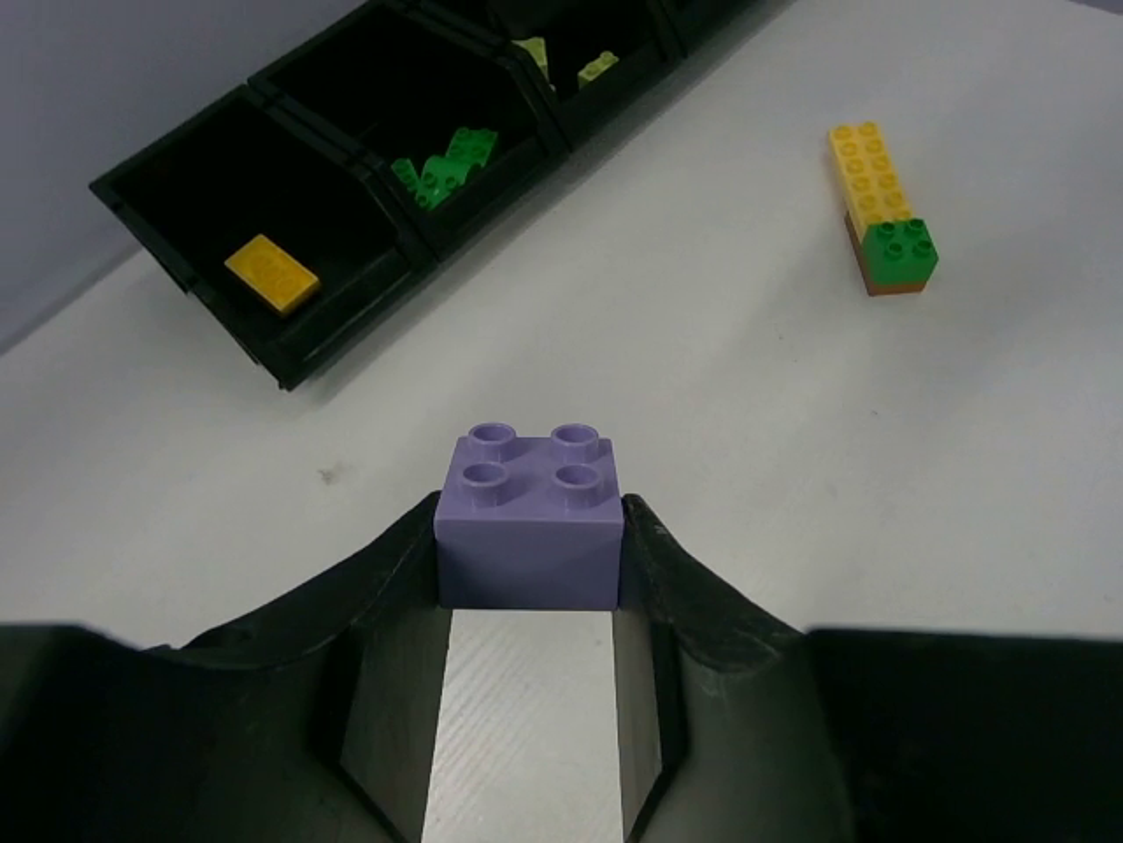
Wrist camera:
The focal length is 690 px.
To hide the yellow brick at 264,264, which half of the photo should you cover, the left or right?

Left

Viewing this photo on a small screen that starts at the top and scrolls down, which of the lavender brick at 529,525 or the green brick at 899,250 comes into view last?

The lavender brick

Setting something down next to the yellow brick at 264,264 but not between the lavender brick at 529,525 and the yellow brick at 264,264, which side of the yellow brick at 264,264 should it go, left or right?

Left

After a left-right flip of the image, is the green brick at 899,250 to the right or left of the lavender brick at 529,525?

Left

